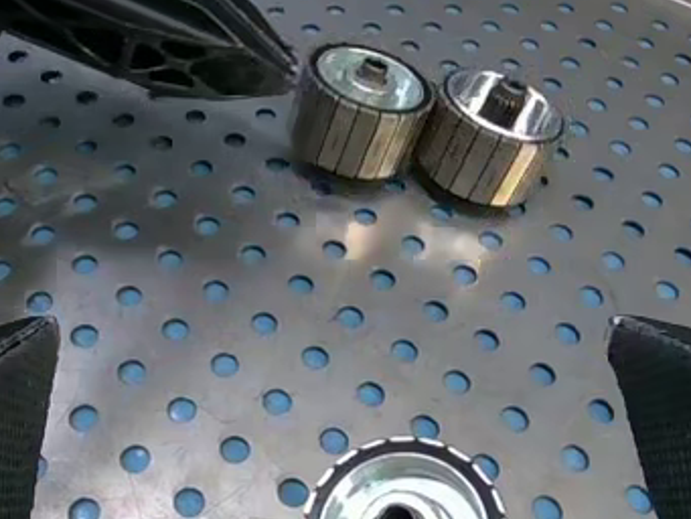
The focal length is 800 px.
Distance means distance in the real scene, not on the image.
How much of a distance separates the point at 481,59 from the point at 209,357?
0.506ft

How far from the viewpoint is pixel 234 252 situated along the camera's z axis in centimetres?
21.2

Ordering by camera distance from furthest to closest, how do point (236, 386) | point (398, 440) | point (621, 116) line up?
point (621, 116) → point (236, 386) → point (398, 440)

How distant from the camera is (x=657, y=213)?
0.807 feet

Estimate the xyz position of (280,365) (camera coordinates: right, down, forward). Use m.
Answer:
(-0.016, 0.026, 0.192)

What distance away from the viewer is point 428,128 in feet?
0.767

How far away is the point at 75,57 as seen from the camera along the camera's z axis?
18.3 cm

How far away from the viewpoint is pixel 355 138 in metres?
0.221

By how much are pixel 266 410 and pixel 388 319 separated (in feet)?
0.137

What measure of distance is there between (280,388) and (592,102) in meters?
0.157

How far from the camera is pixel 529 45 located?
0.296 m

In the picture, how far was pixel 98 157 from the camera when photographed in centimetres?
22.7

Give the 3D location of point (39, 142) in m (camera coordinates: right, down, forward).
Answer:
(-0.090, -0.034, 0.227)

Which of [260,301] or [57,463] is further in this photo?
[260,301]

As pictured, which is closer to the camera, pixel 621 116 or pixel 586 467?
pixel 586 467

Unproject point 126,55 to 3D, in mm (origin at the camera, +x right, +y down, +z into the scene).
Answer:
(-50, -47, 180)

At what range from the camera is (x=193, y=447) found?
174 mm

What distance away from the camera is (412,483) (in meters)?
0.154

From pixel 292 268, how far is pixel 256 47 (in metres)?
0.058

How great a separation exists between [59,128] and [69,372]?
8.6 cm

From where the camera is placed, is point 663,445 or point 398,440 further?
point 398,440

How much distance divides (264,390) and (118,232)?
0.204ft

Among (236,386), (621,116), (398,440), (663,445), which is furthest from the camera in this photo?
(621,116)
